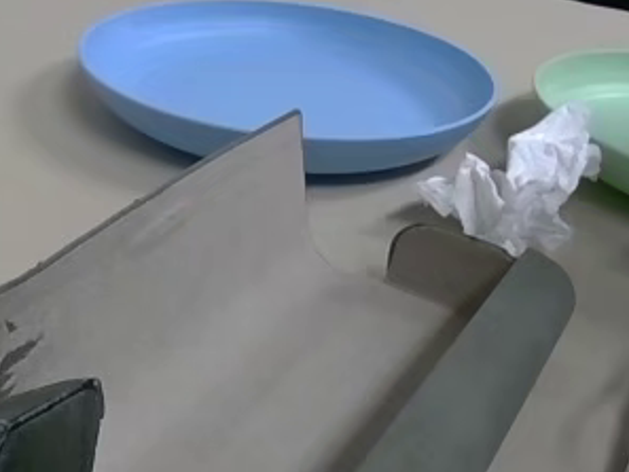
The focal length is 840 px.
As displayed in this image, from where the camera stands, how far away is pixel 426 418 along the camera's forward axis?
154 millimetres

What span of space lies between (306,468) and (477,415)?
38mm

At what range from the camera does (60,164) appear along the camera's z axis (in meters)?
0.291

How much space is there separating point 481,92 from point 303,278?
15.4cm

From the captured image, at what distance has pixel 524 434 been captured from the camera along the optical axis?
192 millimetres

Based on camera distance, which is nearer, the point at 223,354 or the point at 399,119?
the point at 223,354

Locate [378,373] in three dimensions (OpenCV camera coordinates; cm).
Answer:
(1.5, 3.4, 20.3)

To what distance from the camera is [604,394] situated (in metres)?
0.209

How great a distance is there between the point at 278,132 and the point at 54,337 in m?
0.089

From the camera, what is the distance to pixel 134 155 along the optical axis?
304mm

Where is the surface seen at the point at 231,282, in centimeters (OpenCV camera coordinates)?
(-2.1, 1.2, 20.9)

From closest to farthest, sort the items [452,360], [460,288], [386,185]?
[452,360] < [460,288] < [386,185]

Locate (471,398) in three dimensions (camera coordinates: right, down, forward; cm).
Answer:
(3.1, 3.2, 16.3)

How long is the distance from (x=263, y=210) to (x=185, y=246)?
0.117 ft

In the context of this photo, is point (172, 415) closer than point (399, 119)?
Yes

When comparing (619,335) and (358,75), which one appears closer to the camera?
(619,335)

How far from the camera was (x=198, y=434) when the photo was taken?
177mm

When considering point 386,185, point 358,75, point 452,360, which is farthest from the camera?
point 358,75

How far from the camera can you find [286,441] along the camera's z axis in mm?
180

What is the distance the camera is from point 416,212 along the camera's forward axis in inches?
11.18

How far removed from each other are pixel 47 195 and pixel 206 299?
0.097m

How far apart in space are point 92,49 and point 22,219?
114 mm

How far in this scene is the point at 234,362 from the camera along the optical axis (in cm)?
19.9
